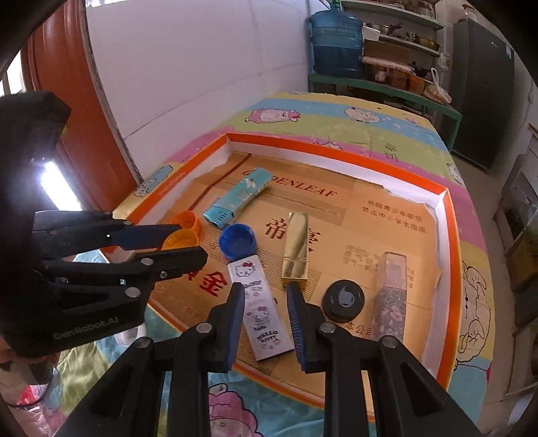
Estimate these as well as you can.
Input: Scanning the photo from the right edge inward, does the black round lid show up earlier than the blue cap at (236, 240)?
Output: Yes.
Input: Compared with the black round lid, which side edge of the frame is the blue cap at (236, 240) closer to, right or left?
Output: Left.
